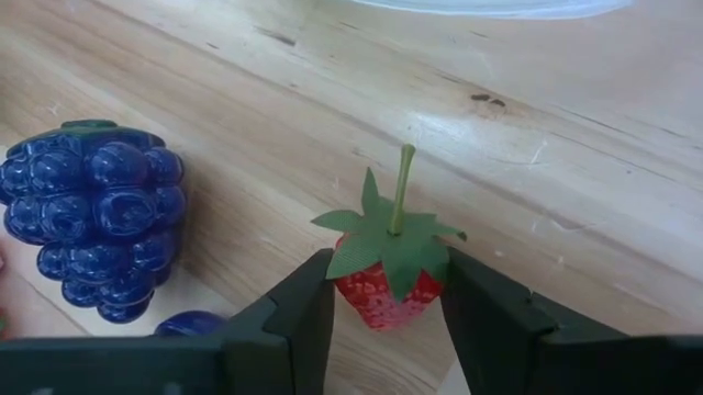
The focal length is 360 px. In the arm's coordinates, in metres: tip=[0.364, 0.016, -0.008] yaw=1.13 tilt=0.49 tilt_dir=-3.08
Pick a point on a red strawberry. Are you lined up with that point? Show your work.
Red strawberry: pixel (387, 279)
Going straight down, the gripper lands at: (387, 259)
Error right in the image ~ 0.003 m
Error up in the image ~ -0.003 m
Image right, in the arm's axes = (cos(yaw), sin(yaw)) = (cos(1.13), sin(1.13)) = (0.427, 0.904)
Image up, in the arm's axes = (-sin(yaw), cos(yaw)) = (-0.904, 0.427)
Move = error right * image right + error up * image up = 0.003 * (0.427, 0.904) + (-0.003) * (-0.904, 0.427) = (0.004, 0.001) m
New position = tip + move = (0.364, 0.016) + (0.004, 0.001) = (0.368, 0.017) m
Distance to move = sqrt(0.004**2 + 0.001**2) = 0.004 m
Lined up (within 0.02 m)? 0.004 < 0.02, so yes
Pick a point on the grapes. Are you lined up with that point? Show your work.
Grapes: pixel (95, 219)
Going straight down, the gripper lands at: (387, 259)
Error right in the image ~ -0.077 m
Error up in the image ~ 0.012 m
Image right, in the arm's axes = (cos(yaw), sin(yaw)) = (cos(1.13), sin(1.13)) = (0.427, 0.904)
Image up, in the arm's axes = (-sin(yaw), cos(yaw)) = (-0.904, 0.427)
Move = error right * image right + error up * image up = -0.077 * (0.427, 0.904) + 0.012 * (-0.904, 0.427) = (-0.044, -0.064) m
New position = tip + move = (0.364, 0.016) + (-0.044, -0.064) = (0.320, -0.048) m
Distance to move = sqrt((-0.044)**2 + (-0.064)**2) = 0.078 m
Lined up (within 0.02 m)? 0.078 >= 0.02, so no
